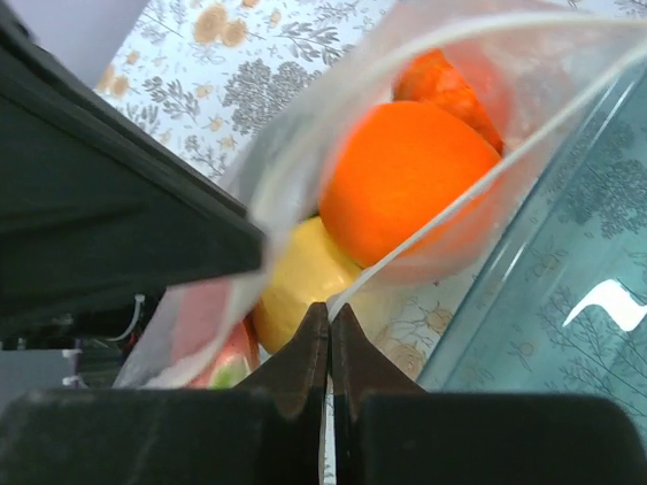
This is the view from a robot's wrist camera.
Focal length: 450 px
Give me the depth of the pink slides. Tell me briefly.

No pink slides in view, so I can't say.

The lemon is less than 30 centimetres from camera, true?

Yes.

